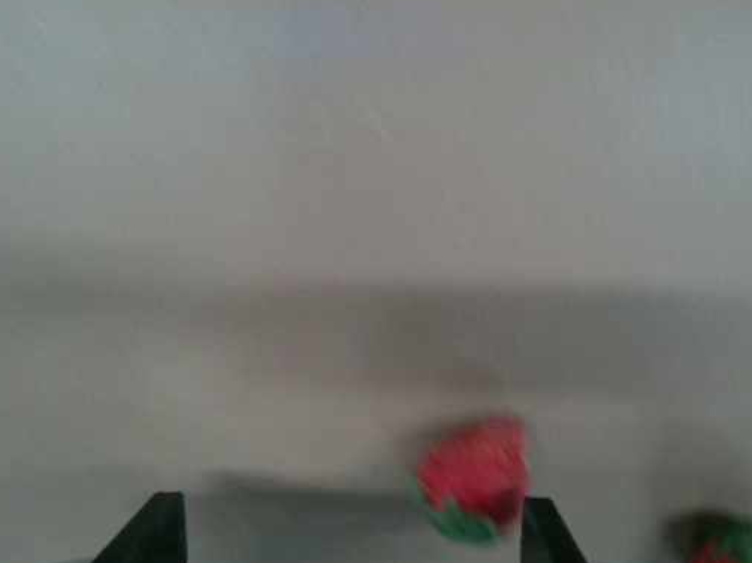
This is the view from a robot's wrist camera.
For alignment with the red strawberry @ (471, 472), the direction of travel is right.
